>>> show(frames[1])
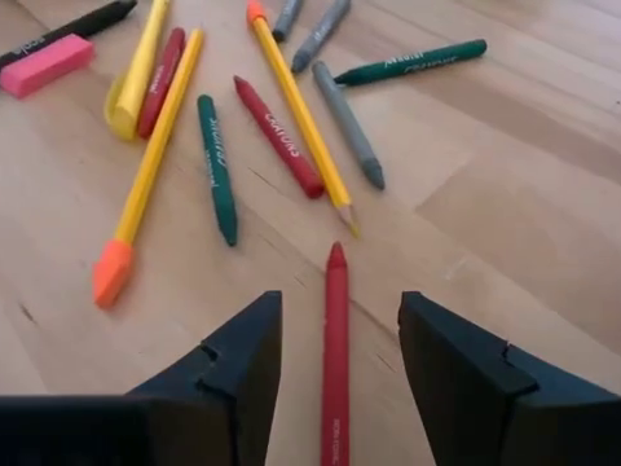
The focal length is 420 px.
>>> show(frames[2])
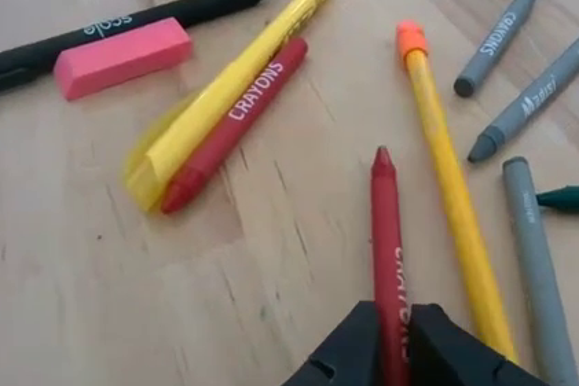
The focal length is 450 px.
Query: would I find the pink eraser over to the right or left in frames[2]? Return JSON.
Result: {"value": "left"}
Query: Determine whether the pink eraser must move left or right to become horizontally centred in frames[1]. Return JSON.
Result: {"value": "right"}
